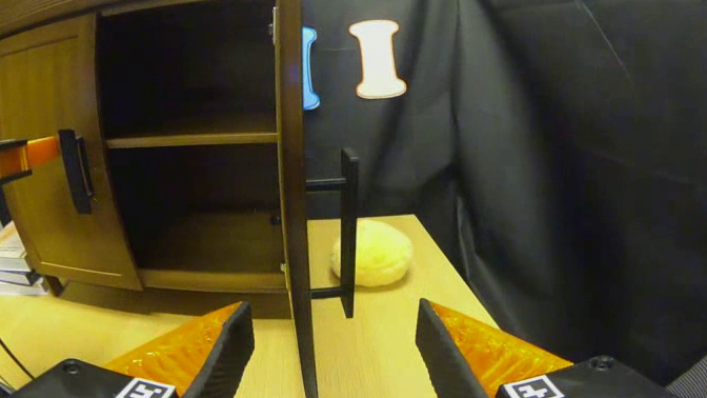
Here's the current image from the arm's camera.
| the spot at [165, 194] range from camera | 78.4 cm |
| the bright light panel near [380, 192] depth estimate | no bright light panel in view |
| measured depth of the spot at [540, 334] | 85.3 cm |
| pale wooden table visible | yes |
